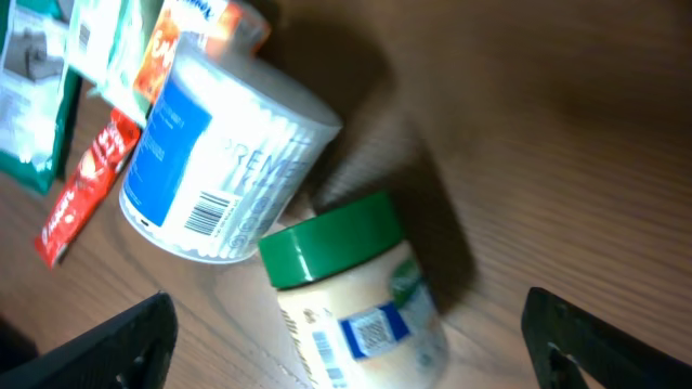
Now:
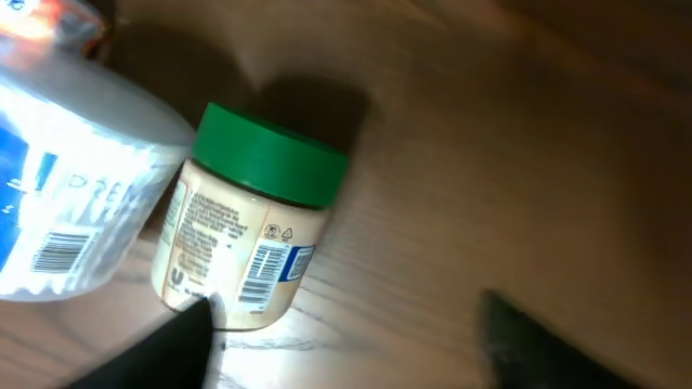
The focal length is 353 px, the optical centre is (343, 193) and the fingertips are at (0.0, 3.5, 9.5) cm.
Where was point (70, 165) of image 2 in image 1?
[226, 131]
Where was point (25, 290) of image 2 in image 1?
[177, 244]
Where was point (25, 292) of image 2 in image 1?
[177, 245]
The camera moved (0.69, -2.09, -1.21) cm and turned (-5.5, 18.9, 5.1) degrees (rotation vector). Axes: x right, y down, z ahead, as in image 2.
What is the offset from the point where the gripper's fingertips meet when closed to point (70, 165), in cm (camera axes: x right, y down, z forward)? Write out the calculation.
Same point in image 1: (226, 131)
Lens distortion: small
Corrected for the turn = (226, 131) rotated by (5.5, -18.9, -5.1) degrees = (61, 98)
Parallax in y = 98 - 165 = -67 px
Pixels from centre = 98 - 193 = -95 px
Depth = (focal length * move down - pixels from centre * move ahead) / parallax = (353 * (-2.09) - (-95) * (-1.21)) / (-67) = (-737.77 - 114.95) / (-67) = -852.72 / (-67) = 12.7 cm
Right of the camera = (x - centre x) * depth / focal length = (70 - 343) * 12.7 / 353 = -9.8 cm
Down from the camera = (y - centre y) * depth / focal length = (165 - 193) * 12.7 / 353 = -1.0 cm
From the fingertips = (right, down, depth) - fingertips = (-9.8, -1.0, 12.7) - (0.0, 3.5, 9.5) = (-9.8, -4.5, 3.2) cm
Would the fingertips close on that exact spot? no
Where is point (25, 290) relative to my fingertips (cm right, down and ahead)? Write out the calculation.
Same point in image 1: (177, 244)
Lens distortion: small
Corrected for the turn = (177, 244) rotated by (5.5, -18.9, -5.1) degrees = (11, 242)
Parallax in y = 242 - 290 = -48 px
Pixels from centre = 242 - 193 = 49 px
Depth = (focal length * move down - pixels from centre * move ahead) / parallax = (353 * (-2.09) - 49 * (-1.21)) / (-48) = (-737.77 - (-59.29)) / (-48) = -678.48 / (-48) = 14.1 cm
Right of the camera ≈ -12.9 cm
Down from the camera ≈ 3.9 cm
From the fingertips = (right, down, depth) - fingertips = (-12.9, 3.9, 14.1) - (0.0, 3.5, 9.5) = (-12.9, 0.4, 4.6) cm
Would the fingertips close on that exact spot? no
